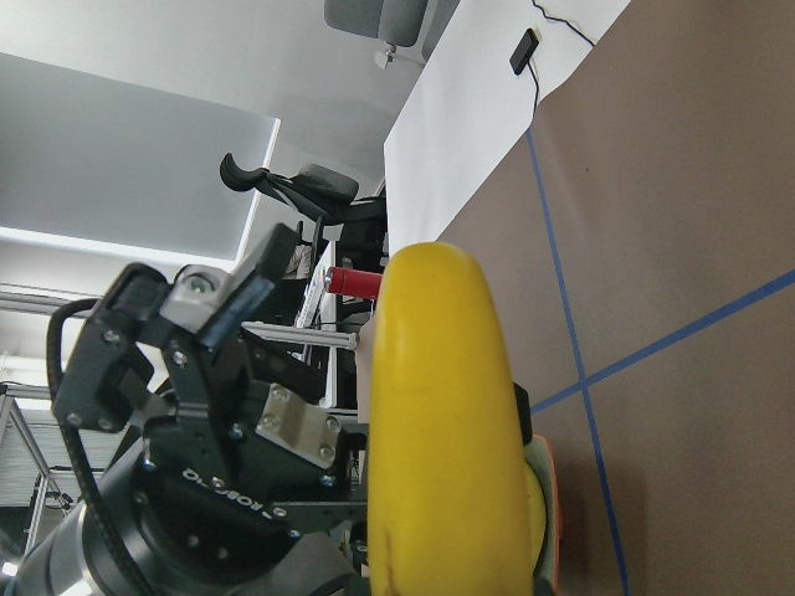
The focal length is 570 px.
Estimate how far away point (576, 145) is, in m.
0.742
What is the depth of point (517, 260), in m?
0.840
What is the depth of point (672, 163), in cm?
58.9
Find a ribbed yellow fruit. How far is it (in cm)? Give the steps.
Position in the image: (451, 487)
Edge pixels: (370, 419), (517, 419)
Size in the image = 517 − 370 = 147 px
True size ≈ 3.6 cm
Depth = focal length × true size ÷ size in the image = 570 × 3.6 ÷ 147 = 14.0 cm
